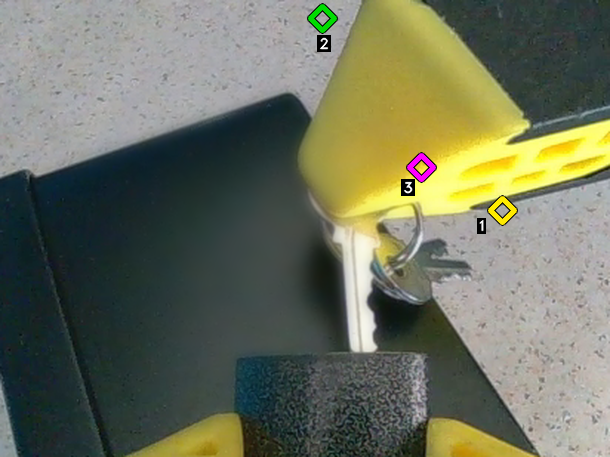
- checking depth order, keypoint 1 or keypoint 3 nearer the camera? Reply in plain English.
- Of keypoint 1 and keypoint 3, the one in front from the camera's view is keypoint 3.
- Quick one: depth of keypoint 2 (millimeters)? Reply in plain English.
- From where the picture was taken, keypoint 2 is about 446mm away.
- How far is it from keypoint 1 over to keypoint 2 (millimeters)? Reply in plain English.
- Between keypoint 1 and keypoint 2, the distance is 210mm.
